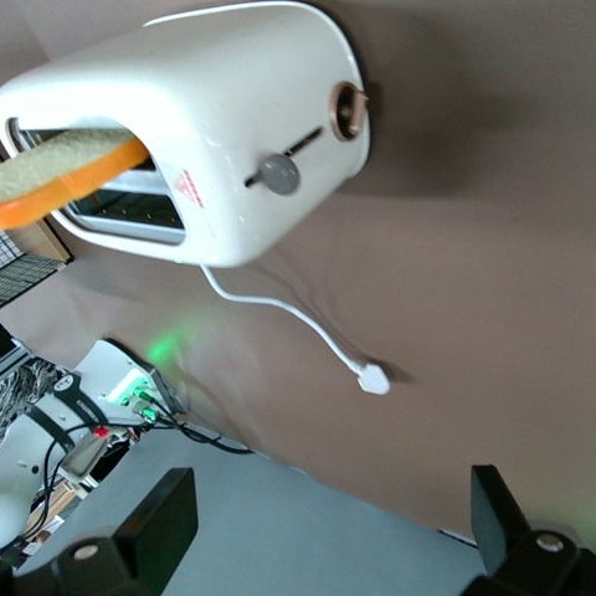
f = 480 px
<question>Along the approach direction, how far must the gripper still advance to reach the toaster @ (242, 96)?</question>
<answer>0.124 meters.</answer>
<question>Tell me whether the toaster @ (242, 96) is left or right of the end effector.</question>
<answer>Left.</answer>
